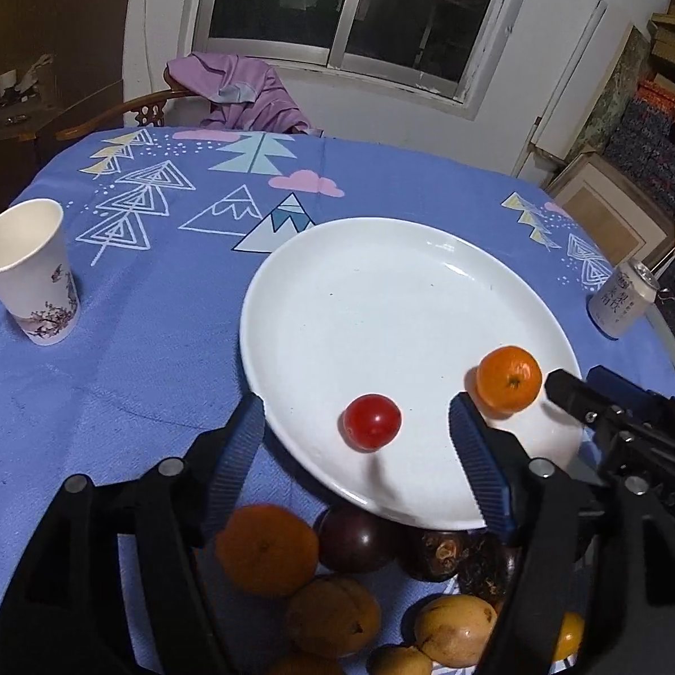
<question>Which border of the frame, left or right, lies furthest from the orange at (508, 379)?</question>
<answer>left</answer>
<question>So that the arms' paths don't cross, which object should the right-hand arm in the image handle, the orange at (508, 379) or the small red tomato at (371, 422)?</question>
<answer>the orange</answer>
